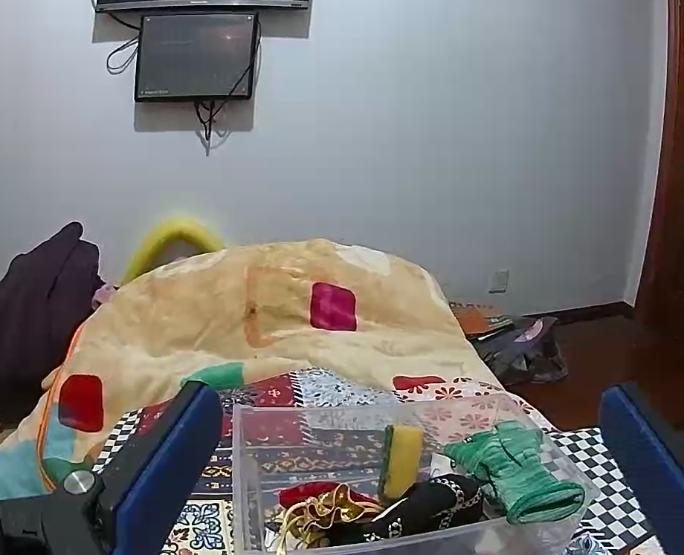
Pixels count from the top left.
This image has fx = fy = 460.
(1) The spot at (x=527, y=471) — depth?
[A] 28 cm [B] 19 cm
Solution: A
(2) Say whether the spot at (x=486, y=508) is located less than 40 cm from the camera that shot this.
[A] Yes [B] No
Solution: A
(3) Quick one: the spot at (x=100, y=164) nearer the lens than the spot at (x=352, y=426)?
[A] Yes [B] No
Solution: B
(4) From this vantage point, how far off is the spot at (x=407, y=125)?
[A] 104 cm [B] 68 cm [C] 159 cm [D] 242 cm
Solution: C
